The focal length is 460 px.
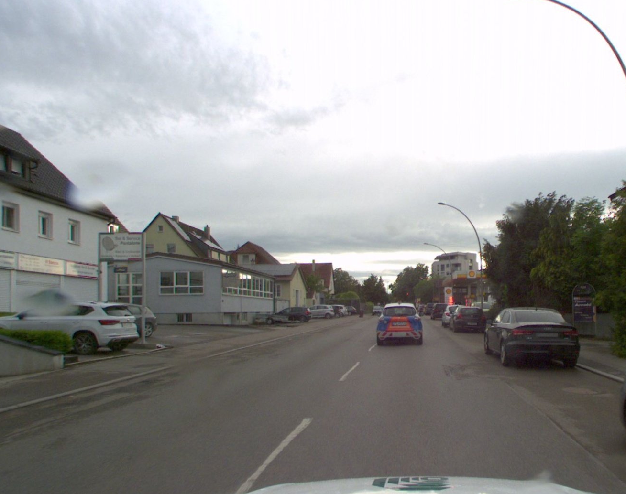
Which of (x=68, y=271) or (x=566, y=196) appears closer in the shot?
(x=566, y=196)

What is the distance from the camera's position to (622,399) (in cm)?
402

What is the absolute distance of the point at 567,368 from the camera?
9438mm

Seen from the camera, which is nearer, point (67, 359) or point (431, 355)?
point (431, 355)

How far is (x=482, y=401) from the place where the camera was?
650cm

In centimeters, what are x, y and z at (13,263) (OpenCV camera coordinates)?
(-1373, 99, 2530)

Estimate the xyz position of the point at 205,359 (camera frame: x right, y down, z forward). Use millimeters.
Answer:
(-3209, 3511, 15144)

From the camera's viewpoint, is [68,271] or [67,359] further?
[68,271]

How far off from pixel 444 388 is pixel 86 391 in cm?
714

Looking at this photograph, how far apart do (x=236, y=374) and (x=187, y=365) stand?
3203 mm

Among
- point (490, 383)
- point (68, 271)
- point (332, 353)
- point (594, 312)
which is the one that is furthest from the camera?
point (68, 271)

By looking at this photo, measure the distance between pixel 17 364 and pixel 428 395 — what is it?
10.6 meters

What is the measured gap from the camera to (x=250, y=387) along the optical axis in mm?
9088

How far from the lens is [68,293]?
28941 millimetres

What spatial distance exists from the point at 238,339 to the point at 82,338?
26.1 ft

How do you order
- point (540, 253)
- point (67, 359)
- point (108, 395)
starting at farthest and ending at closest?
point (540, 253)
point (67, 359)
point (108, 395)

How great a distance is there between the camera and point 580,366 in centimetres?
959

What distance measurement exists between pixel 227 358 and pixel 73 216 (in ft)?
60.7

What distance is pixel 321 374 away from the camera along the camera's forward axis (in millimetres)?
10046

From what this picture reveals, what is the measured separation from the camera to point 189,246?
57852mm

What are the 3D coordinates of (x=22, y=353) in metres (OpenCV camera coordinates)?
(-6.95, 2.69, 12.85)

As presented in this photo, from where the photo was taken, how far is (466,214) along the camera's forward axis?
37748 mm

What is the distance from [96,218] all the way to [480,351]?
25957 mm
